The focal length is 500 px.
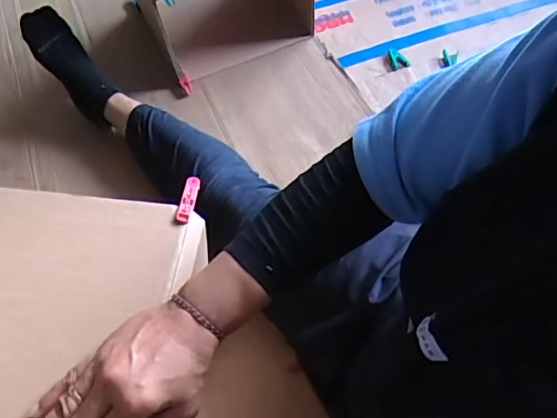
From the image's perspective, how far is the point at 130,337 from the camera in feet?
1.214

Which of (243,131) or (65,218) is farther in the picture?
(243,131)

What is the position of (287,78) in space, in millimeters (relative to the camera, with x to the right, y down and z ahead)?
(17, -241, 928)

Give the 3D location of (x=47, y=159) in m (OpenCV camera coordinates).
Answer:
(-0.383, -0.082, 0.833)

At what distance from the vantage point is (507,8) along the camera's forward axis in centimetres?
101.7

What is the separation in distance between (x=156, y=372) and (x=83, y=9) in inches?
35.26

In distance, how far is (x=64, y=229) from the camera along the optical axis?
18.05 inches

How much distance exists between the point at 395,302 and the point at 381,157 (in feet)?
0.625

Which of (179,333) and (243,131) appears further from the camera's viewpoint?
(243,131)

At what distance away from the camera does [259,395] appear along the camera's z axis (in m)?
0.648

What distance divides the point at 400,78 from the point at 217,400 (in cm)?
62.3

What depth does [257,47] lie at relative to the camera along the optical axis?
0.966 metres

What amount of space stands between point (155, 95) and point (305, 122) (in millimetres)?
270

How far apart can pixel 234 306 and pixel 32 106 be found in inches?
28.63

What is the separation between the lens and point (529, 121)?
11.17 inches

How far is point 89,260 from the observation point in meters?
0.444

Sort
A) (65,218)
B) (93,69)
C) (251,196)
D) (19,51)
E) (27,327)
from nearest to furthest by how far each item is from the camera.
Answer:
(27,327), (65,218), (251,196), (93,69), (19,51)

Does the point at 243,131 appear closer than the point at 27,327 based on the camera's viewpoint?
No

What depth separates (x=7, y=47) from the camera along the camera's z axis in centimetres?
95.9

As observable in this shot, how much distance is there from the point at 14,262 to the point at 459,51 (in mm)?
837

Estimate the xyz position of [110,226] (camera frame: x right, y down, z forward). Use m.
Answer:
(-0.155, 0.017, 0.463)

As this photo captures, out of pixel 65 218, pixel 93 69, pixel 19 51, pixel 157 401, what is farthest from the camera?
pixel 19 51

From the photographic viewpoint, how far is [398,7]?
40.23 inches
